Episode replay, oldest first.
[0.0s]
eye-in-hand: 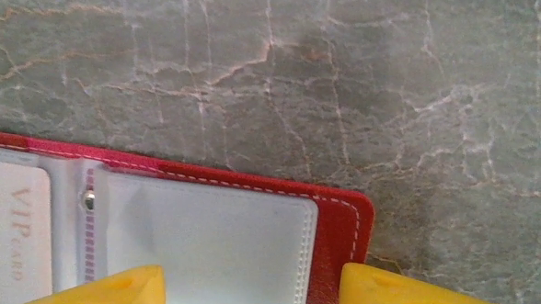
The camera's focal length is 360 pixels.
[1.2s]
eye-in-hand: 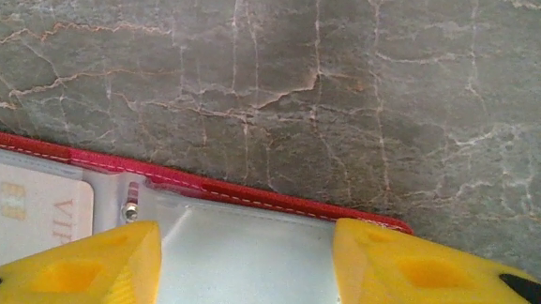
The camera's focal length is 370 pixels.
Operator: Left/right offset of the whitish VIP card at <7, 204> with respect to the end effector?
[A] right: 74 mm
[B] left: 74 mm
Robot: [B] left: 74 mm
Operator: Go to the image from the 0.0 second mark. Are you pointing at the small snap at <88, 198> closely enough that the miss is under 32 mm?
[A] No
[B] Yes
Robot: [A] No
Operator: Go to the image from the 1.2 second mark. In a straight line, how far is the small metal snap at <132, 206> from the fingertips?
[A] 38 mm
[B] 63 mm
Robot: [A] 38 mm
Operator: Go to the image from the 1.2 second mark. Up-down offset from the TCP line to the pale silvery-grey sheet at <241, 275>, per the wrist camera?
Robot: Down: 19 mm
